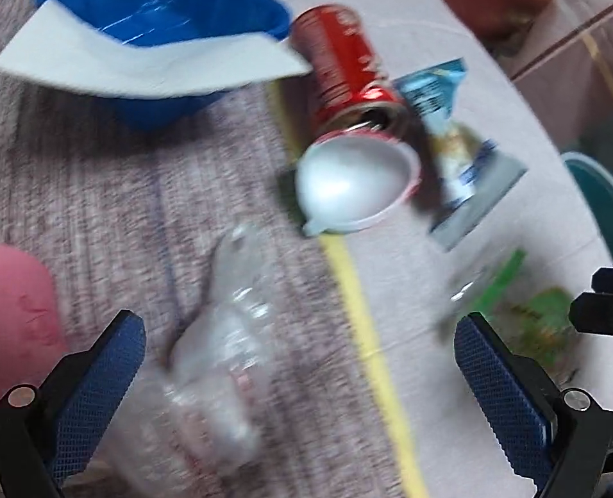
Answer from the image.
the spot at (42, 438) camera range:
6 cm
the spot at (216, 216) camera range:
20 cm
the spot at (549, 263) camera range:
25 cm
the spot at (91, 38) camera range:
17 cm
